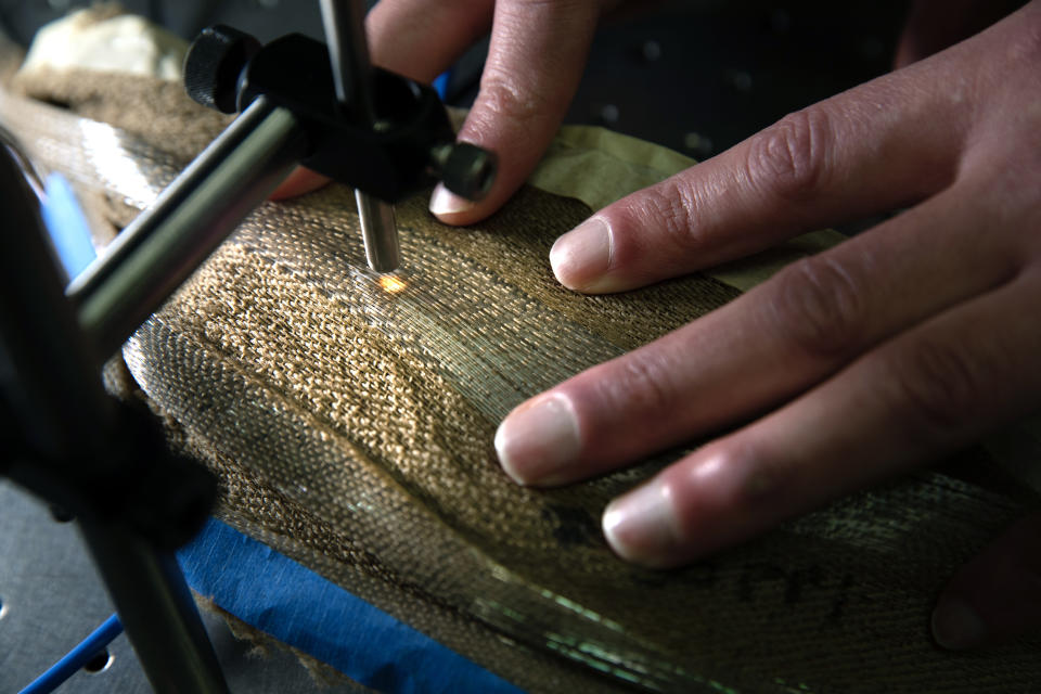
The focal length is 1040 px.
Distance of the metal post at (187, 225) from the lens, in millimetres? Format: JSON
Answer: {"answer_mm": 179}
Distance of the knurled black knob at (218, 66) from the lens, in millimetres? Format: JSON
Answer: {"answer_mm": 205}
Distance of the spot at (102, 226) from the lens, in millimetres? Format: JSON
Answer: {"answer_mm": 280}
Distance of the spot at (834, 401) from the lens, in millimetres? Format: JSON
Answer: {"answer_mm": 217}
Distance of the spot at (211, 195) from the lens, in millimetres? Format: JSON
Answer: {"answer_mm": 183}
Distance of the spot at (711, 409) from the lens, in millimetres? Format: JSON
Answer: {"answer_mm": 227}
